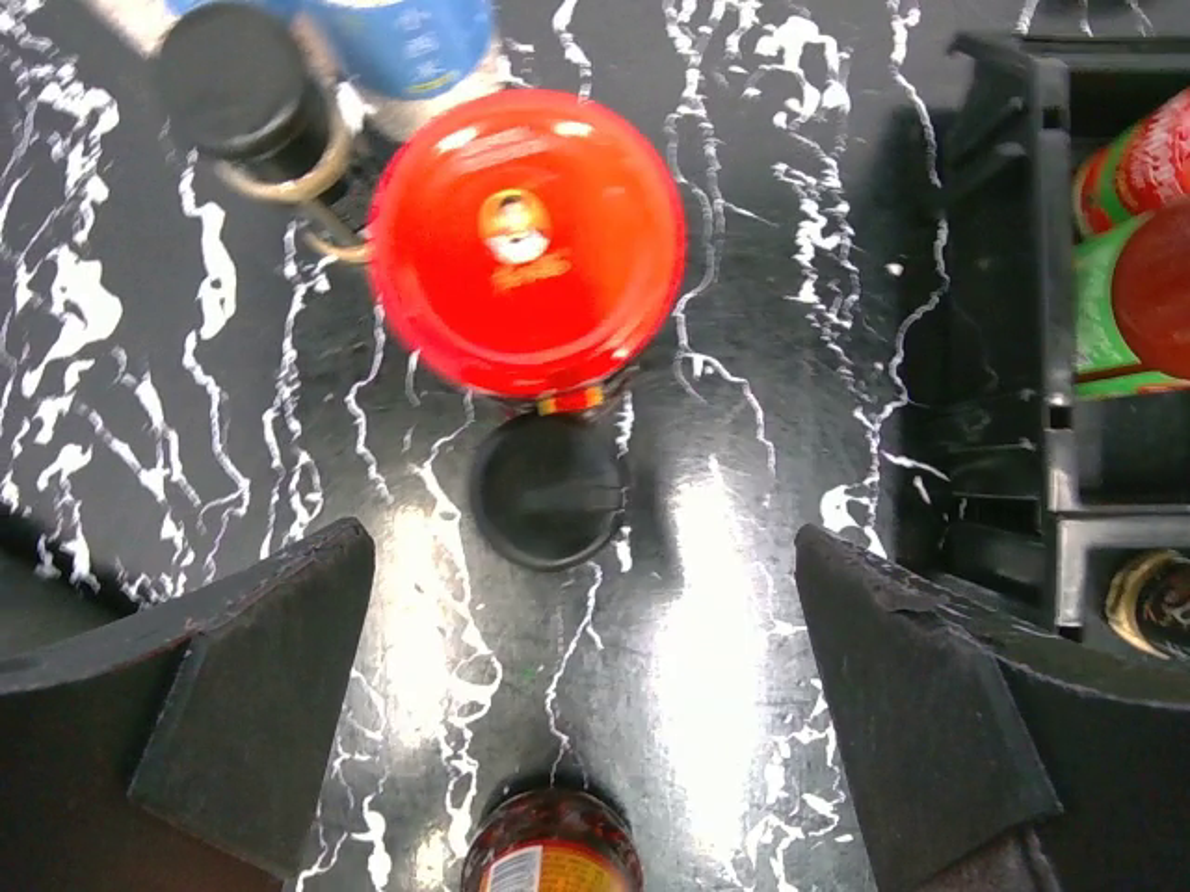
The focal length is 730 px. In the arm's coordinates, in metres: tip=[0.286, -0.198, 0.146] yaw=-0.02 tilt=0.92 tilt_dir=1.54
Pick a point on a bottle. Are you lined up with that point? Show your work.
Bottle: pixel (1129, 270)
Where the gripper would land, going straight down: (586, 537)
Offset right in the image ~ 0.152 m
Offset up in the image ~ 0.076 m
Image right, in the arm's axes = (cos(yaw), sin(yaw)) = (cos(-0.02), sin(-0.02)) = (1.000, -0.020)
Image up, in the arm's axes = (-sin(yaw), cos(yaw)) = (0.020, 1.000)
Move = offset right * image right + offset up * image up = 0.152 * (1.000, -0.020) + 0.076 * (0.020, 1.000) = (0.154, 0.073) m
Target = tip + move = (0.286, -0.198) + (0.154, 0.073) = (0.440, -0.125) m
Distance to move = sqrt(0.154**2 + 0.073**2) = 0.170 m
Lined up (within 0.02 m)? 0.170 >= 0.02, so no
